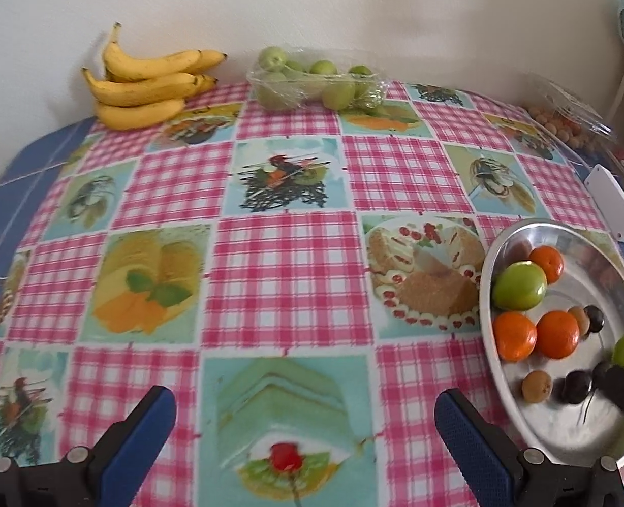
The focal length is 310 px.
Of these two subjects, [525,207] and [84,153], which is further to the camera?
[84,153]

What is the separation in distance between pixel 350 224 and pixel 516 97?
0.501 metres

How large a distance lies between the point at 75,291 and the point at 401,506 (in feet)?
1.051

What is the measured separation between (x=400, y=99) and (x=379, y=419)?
44.0 cm

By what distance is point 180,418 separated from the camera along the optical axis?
0.566 feet

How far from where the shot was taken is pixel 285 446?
0.539 ft

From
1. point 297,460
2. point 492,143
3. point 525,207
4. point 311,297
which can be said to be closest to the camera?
point 297,460

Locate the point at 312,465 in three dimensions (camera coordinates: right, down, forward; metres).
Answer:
(0.001, 0.127, 0.157)

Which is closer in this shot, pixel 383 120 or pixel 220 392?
pixel 220 392

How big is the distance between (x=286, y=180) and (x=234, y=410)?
217mm

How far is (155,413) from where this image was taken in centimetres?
8.0

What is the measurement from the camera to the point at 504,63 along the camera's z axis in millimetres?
418

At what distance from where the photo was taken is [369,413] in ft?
0.582

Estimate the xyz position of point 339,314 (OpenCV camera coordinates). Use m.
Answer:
(0.020, 0.044, 0.220)

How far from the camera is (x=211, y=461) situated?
156 mm

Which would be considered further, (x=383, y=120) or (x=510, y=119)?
(x=510, y=119)

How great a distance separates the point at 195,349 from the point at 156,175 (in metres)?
0.222

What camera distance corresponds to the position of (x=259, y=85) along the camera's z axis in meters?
0.345

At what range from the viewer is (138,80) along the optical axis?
36.3 centimetres

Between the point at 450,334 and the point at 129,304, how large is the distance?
25.6cm

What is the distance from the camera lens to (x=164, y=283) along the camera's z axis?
0.236m

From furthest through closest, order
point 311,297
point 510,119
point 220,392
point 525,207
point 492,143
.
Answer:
point 510,119, point 492,143, point 525,207, point 311,297, point 220,392

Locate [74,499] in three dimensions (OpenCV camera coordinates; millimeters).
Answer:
(-52, 51, 36)
